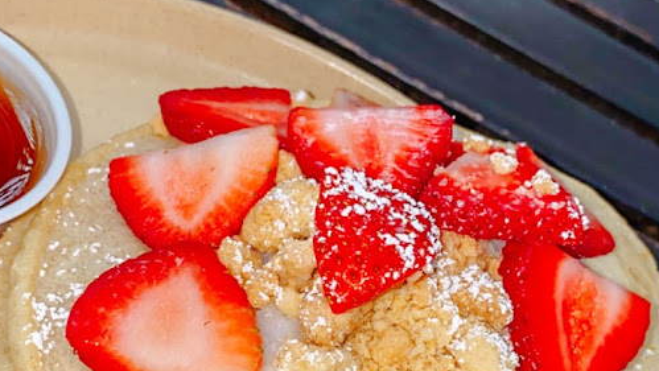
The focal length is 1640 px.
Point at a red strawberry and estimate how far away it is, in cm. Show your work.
Location: (169, 329)
Opposite edges: (73, 306), (260, 353)
Size in the image = sqrt((260 - 73)^2 + (353 - 306)^2) = 193 px
True size ≈ 3.5 cm
Distance from the camera = focal length * true size / size in the image = 1640 * 3.5 / 193 = 29.7 cm
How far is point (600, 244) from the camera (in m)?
0.340
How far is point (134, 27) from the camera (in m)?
0.362
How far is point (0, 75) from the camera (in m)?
0.328
